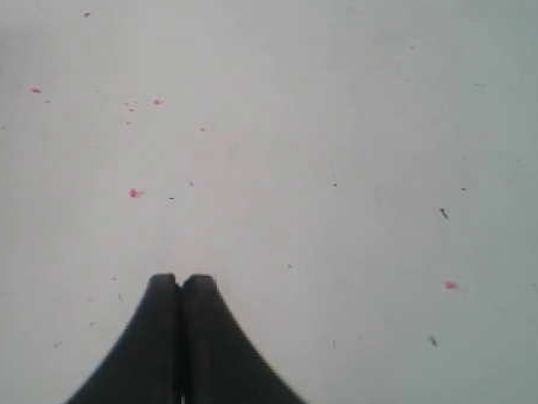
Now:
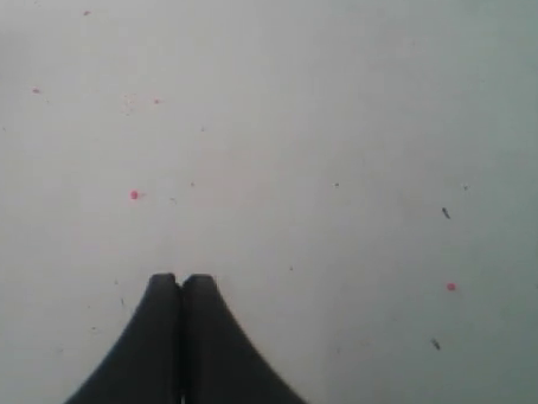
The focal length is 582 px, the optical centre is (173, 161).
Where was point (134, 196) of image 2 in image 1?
[132, 194]
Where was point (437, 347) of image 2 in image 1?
[434, 344]
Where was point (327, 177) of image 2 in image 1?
[325, 177]
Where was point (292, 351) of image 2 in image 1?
[289, 349]
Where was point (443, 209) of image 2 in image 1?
[441, 209]
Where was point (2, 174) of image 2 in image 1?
[1, 172]
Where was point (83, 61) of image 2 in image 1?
[82, 61]
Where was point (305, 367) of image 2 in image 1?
[302, 365]
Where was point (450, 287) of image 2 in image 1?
[448, 285]
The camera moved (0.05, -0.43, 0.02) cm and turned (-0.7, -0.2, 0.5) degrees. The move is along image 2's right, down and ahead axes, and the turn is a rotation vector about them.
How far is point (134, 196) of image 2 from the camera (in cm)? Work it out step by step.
Same point in image 1: (132, 194)
Lens distortion: small
With the camera's turn undone = (132, 194) rotated by (0.7, 0.2, -0.5) degrees = (134, 187)
Parallax in y = 187 - 196 = -9 px, too small to triangulate
Depth: about 32.7 cm
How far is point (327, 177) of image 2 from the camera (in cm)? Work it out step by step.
Same point in image 1: (325, 177)
Lens distortion: small
With the camera's turn undone = (325, 177) rotated by (0.7, 0.2, -0.5) degrees = (327, 169)
Parallax in y = 169 - 177 = -8 px, too small to triangulate
Depth: about 32.2 cm
